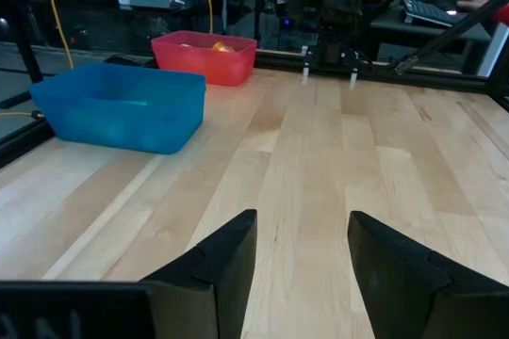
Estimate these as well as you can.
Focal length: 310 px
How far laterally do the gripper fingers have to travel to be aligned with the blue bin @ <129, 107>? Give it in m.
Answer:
Best guess: 0.178 m left.
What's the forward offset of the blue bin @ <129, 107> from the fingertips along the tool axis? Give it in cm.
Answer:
Still 25.2 cm.
